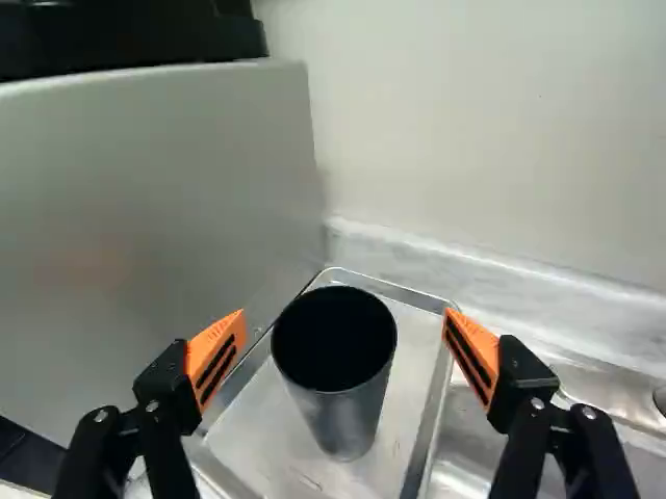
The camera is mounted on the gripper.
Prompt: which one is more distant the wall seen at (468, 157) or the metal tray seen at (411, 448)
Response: the wall

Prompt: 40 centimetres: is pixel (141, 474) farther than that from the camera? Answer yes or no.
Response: no

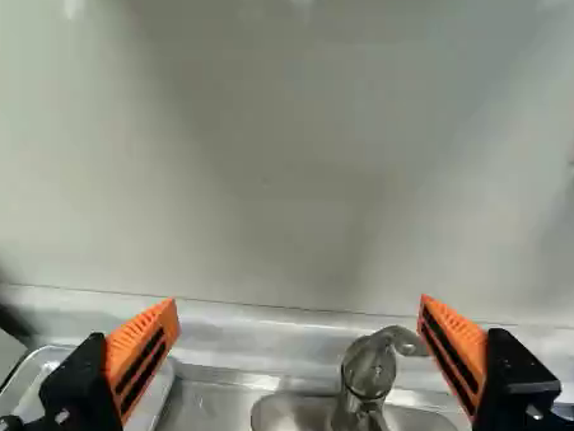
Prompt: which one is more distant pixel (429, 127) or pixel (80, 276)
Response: pixel (80, 276)

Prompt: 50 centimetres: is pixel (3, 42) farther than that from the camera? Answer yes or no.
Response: no

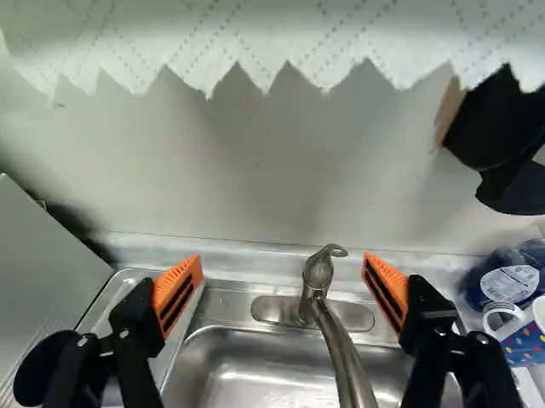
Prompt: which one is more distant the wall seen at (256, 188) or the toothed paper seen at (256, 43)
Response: the wall

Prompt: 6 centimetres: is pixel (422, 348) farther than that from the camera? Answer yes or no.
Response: yes

